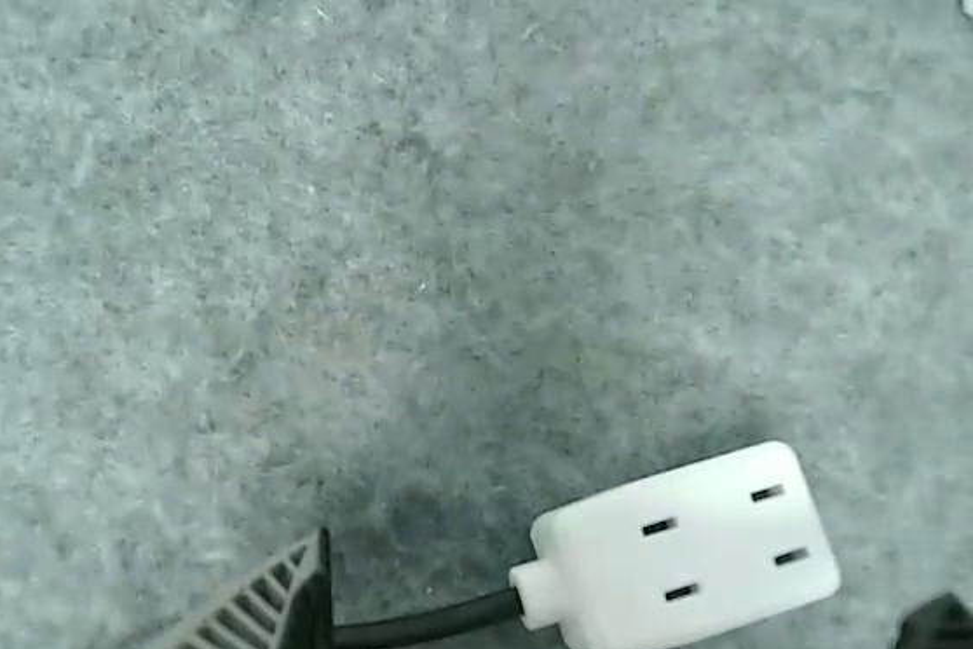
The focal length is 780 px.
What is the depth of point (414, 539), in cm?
15.5
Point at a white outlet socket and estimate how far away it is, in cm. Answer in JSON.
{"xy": [677, 548], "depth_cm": 14.1}
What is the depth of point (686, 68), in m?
0.184
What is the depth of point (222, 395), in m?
0.156
